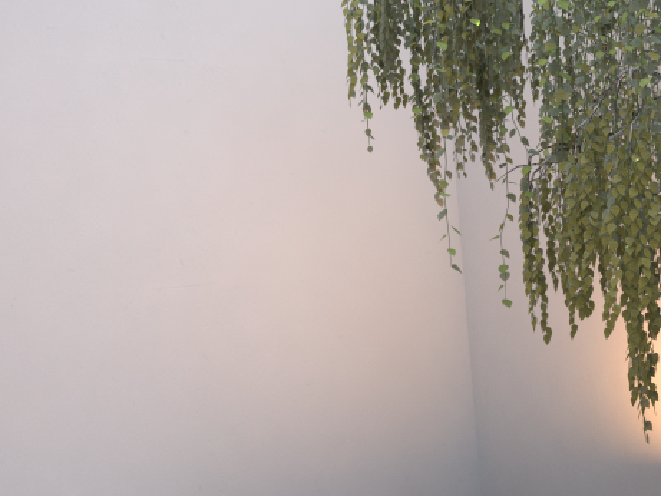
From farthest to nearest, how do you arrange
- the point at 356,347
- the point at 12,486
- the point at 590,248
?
the point at 356,347 > the point at 12,486 > the point at 590,248

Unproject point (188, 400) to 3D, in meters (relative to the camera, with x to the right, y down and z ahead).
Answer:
(-0.52, 0.60, 4.91)

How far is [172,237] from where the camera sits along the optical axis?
16.2ft

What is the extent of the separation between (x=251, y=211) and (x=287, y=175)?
224mm

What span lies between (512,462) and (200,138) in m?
1.92

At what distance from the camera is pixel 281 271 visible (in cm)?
516

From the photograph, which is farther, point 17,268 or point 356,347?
point 356,347

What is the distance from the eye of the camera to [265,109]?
5202 millimetres

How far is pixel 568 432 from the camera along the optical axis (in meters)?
5.00

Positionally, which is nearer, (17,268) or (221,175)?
(17,268)

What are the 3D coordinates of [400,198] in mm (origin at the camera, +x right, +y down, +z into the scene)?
(308, -219, 5483)

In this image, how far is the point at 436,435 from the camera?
5457 millimetres

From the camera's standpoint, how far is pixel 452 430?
18.1ft

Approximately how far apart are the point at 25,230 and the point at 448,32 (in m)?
2.14

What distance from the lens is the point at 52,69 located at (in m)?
4.80

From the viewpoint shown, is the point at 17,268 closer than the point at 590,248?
No

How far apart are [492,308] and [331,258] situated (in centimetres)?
75

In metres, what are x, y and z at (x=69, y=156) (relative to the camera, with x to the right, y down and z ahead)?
(-0.92, -0.32, 4.79)

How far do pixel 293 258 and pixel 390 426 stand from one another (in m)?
0.86

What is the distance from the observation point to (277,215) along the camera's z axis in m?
5.18

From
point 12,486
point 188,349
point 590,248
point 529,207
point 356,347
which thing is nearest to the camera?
point 590,248

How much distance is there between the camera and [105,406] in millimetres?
4758

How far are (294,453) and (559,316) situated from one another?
4.01 feet
